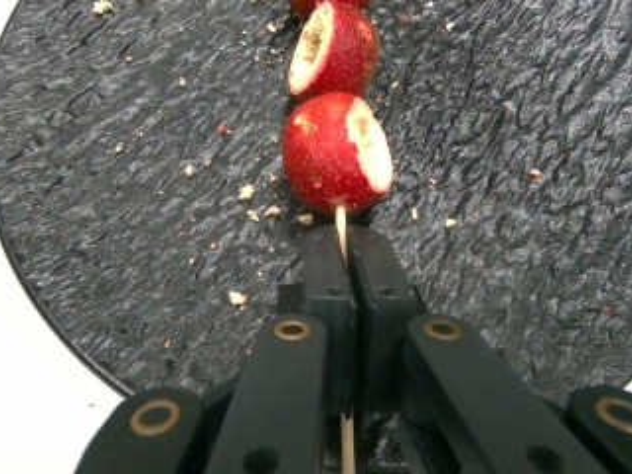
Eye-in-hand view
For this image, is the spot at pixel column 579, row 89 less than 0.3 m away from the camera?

yes

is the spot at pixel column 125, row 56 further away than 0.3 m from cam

no

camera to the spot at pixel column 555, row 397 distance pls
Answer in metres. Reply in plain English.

Roughly 0.10 m from the viewpoint.

